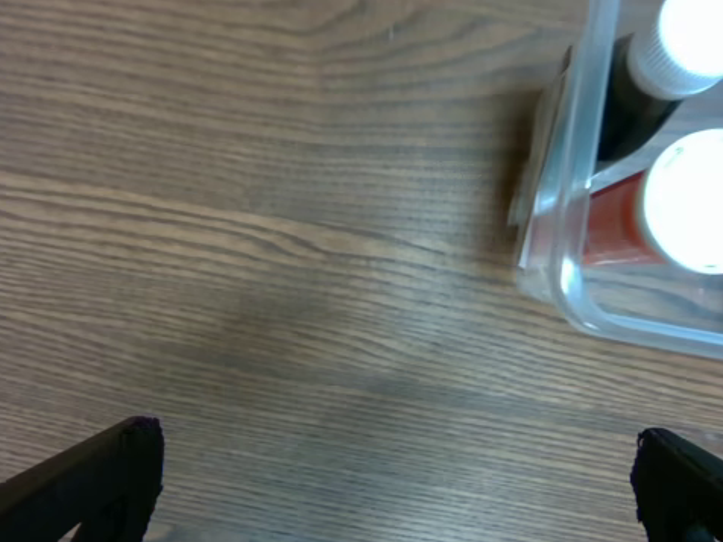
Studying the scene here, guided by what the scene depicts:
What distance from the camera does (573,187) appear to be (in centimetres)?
15.3

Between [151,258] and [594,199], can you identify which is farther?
[151,258]

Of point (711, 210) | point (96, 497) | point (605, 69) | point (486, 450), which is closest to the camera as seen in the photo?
point (96, 497)

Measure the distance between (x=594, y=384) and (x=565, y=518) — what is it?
0.228ft

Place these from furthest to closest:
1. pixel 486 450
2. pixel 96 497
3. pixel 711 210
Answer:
pixel 486 450 > pixel 711 210 > pixel 96 497

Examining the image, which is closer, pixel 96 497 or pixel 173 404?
pixel 96 497

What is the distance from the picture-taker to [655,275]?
0.24m

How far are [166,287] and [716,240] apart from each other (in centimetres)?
23.3

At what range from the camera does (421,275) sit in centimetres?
25.0

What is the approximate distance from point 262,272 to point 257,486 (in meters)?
0.11

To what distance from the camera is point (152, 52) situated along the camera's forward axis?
0.26m

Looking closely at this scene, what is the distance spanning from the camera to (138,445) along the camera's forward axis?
90 millimetres

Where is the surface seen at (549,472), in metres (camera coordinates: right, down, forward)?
(0.096, 0.103, 0.244)

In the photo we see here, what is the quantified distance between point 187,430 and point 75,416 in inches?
2.23

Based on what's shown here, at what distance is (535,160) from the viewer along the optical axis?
9.76 inches

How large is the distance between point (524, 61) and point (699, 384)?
0.627ft

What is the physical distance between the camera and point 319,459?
249 mm

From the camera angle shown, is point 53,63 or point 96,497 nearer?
point 96,497

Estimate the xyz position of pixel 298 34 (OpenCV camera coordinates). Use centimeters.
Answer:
(-3.2, -12.2, 25.7)

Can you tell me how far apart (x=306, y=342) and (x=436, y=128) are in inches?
5.04

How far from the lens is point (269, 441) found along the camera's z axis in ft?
0.82

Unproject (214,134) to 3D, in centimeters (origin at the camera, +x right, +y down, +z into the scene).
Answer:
(-7.4, -7.0, 25.7)

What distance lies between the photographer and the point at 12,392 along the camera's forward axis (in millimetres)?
258
